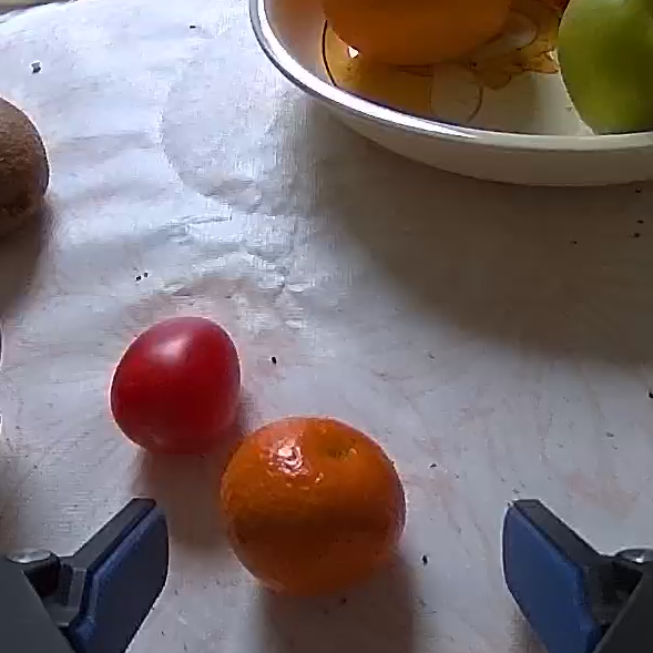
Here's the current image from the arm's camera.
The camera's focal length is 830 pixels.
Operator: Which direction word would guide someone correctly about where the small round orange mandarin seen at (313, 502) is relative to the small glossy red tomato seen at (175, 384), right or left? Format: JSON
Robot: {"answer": "right"}
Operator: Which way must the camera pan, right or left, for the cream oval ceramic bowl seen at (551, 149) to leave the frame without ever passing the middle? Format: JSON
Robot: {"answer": "left"}
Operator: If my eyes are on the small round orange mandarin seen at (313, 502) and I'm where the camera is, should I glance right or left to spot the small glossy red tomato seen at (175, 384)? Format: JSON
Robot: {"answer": "left"}
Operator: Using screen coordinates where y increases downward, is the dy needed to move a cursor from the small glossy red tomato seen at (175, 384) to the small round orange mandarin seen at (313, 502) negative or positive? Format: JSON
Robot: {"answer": "positive"}
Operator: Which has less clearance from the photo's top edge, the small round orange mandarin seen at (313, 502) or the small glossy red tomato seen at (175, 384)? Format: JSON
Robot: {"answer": "the small glossy red tomato"}
